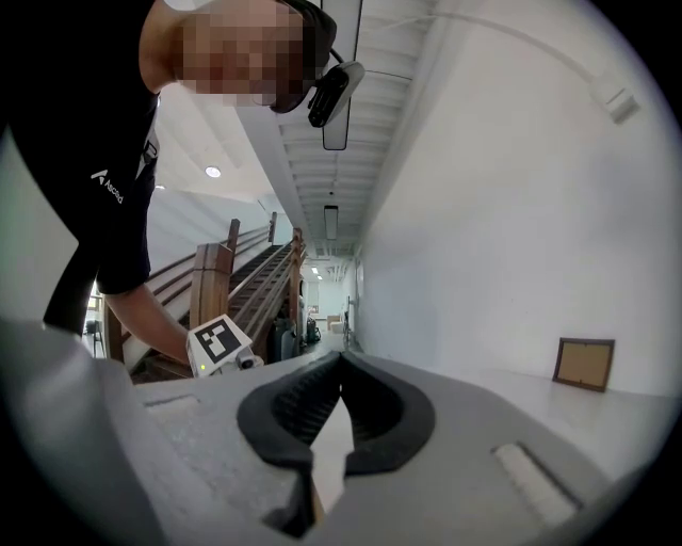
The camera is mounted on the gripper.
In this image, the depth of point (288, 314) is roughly 9.3 feet.
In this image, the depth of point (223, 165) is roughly 7.5 feet.
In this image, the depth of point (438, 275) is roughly 2.7 feet.
